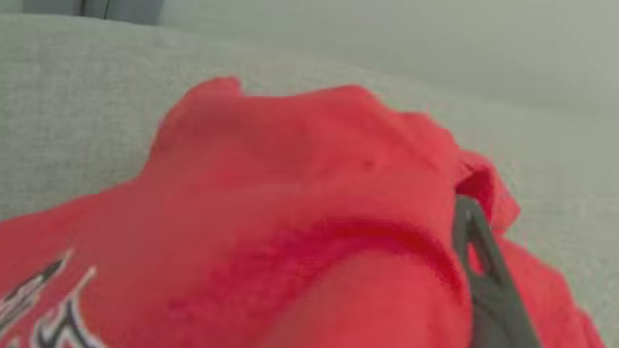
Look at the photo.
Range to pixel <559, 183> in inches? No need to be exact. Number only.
13

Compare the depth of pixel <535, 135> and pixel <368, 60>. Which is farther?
pixel <368, 60>

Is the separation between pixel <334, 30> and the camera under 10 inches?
No

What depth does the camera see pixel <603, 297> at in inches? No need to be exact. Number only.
10

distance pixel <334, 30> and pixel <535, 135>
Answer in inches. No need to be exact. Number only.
13

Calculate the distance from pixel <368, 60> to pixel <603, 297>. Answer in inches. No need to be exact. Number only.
18

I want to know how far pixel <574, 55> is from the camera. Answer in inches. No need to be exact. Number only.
28

